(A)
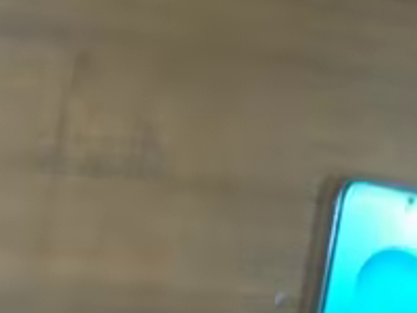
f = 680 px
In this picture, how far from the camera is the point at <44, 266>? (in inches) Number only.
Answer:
10.7
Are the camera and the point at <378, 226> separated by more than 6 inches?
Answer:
yes
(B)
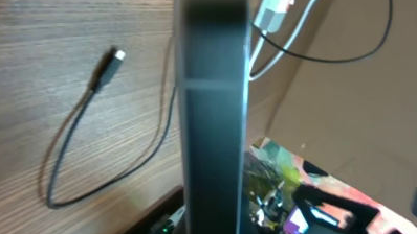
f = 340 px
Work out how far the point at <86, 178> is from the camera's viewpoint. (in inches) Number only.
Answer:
13.6
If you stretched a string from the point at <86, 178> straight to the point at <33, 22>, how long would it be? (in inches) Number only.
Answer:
7.3
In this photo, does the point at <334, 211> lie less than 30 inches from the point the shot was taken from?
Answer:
yes
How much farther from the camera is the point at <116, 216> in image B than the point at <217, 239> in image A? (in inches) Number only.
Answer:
6.3
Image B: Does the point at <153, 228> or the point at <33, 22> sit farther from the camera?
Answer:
point at <153, 228>
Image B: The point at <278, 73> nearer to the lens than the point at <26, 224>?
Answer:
no
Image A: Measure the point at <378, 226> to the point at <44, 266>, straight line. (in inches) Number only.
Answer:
5.9
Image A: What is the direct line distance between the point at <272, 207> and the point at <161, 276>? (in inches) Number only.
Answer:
2.3
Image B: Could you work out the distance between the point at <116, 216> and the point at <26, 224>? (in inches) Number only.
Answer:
6.2
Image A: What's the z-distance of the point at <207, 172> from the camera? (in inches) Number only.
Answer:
11.7
